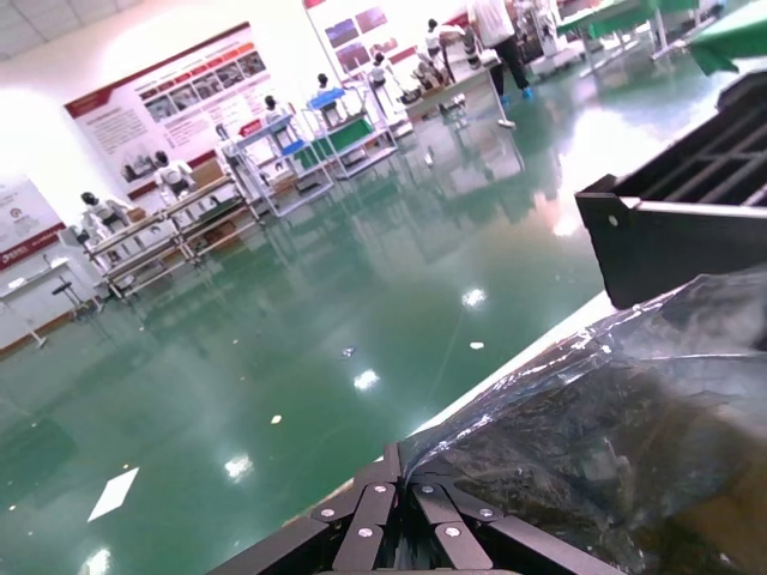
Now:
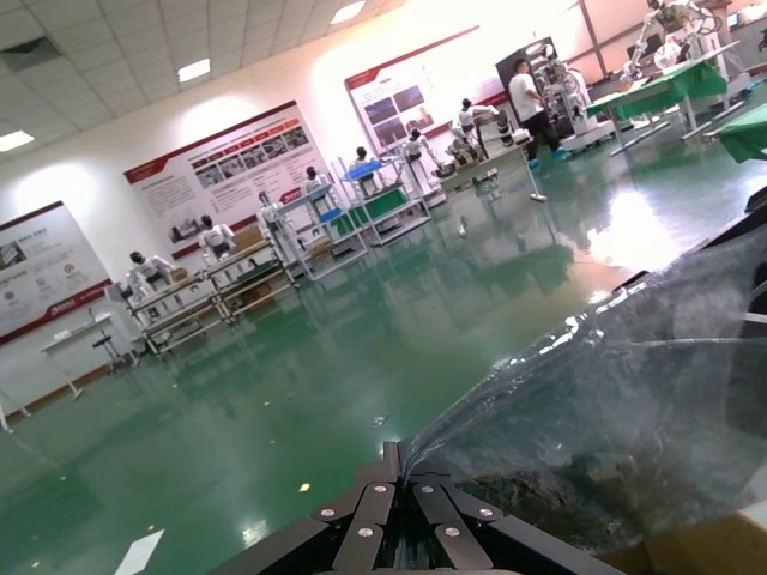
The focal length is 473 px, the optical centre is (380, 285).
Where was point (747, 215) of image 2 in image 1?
[717, 111]
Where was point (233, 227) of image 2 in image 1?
[190, 163]
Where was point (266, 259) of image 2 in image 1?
[228, 196]
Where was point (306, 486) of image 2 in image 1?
[277, 418]
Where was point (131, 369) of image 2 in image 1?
[95, 315]
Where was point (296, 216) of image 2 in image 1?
[257, 149]
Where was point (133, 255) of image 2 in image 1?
[85, 196]
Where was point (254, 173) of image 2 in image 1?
[209, 104]
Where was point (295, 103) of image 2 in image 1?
[249, 25]
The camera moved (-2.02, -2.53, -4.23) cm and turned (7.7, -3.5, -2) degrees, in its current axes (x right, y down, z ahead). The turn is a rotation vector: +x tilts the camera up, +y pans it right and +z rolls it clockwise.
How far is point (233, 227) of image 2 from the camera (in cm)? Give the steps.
Same point in image 1: (190, 163)
Lens distortion: small
Corrected for the turn = (190, 163) rotated by (-7.7, 3.5, 2) degrees = (230, 225)
Shift in x = 230 − 233 = -3 px, too small to triangulate
Depth by eye ≈ 712.5 cm
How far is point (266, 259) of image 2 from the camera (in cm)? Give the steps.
Same point in image 1: (228, 196)
Lens distortion: small
Corrected for the turn = (228, 196) rotated by (-7.7, 3.5, 2) degrees = (264, 257)
Shift in x = 264 − 266 = -2 px, too small to triangulate
Depth by eye ≈ 625.5 cm
